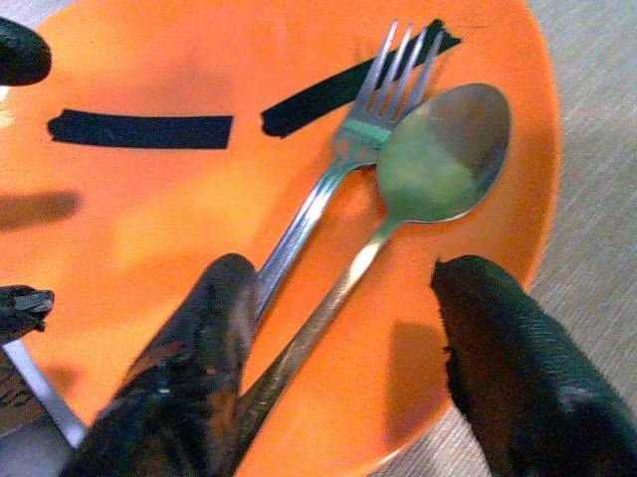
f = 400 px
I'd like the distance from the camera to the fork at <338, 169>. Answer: 144 mm.
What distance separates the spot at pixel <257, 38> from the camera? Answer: 184 mm.
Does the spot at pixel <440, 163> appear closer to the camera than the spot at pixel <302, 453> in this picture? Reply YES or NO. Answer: NO.
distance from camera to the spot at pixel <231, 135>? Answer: 167 mm.
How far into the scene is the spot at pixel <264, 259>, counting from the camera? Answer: 136 mm.
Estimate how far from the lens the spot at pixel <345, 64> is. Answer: 170 mm.
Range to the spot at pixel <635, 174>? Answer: 145 mm.
